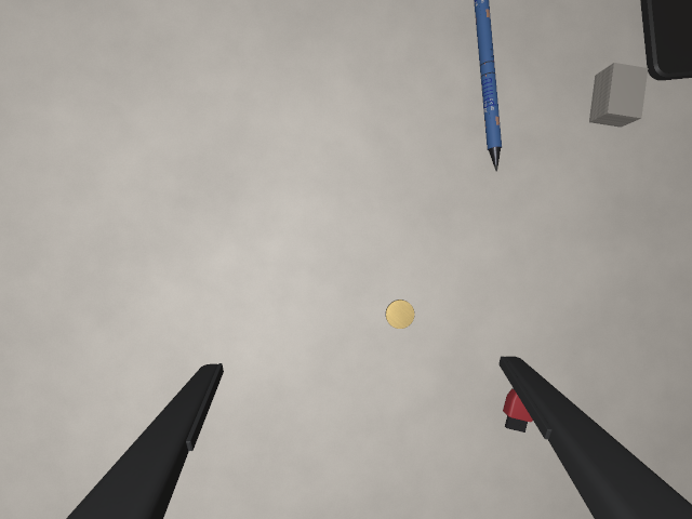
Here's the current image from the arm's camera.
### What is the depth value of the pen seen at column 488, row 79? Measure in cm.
24.3 centimetres

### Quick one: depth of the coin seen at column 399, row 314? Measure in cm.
24.9 centimetres

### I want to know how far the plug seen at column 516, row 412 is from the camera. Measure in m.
0.246 metres

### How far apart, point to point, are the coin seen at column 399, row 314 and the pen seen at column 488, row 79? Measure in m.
0.173 metres

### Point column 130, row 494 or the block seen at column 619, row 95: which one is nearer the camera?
Point column 130, row 494

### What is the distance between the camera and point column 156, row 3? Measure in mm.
238 millimetres

